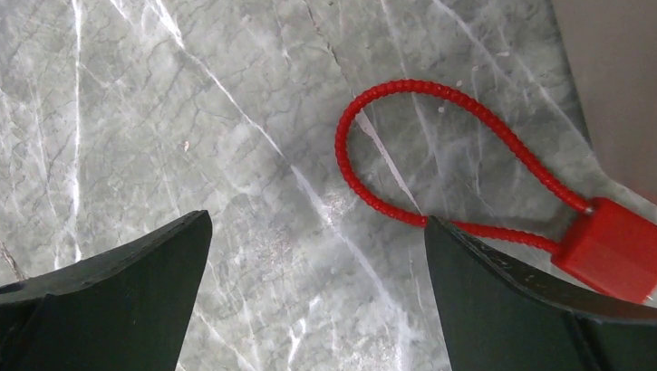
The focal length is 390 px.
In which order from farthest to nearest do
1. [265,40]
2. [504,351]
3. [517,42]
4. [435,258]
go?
[265,40] > [517,42] > [435,258] > [504,351]

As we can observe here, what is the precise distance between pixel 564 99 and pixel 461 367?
0.117m

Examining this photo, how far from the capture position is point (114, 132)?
204 mm

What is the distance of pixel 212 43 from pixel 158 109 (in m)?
0.044

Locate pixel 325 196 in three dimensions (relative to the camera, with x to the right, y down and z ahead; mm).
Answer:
(-1, 5, 187)

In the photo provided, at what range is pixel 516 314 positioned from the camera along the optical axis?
0.248 ft

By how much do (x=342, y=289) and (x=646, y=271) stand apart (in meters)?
0.124

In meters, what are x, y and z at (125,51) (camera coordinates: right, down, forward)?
(-0.102, -0.068, 0.195)

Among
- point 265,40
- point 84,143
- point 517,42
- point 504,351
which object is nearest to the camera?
point 504,351

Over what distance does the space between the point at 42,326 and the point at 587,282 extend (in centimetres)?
17.3

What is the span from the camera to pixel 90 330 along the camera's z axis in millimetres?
78

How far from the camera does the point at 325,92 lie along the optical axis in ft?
0.585

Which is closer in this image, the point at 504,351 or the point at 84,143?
the point at 504,351

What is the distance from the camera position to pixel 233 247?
20.2 cm

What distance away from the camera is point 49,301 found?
0.067m

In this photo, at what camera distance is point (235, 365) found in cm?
21.3

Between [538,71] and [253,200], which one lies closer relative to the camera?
[538,71]

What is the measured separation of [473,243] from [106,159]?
0.621ft

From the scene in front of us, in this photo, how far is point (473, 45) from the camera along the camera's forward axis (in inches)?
6.39

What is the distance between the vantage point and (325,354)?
20.1cm

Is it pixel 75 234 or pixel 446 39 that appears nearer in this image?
pixel 446 39

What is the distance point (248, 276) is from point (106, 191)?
3.57 inches

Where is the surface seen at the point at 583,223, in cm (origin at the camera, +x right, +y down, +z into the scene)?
(10.2, 1.5, 15.5)
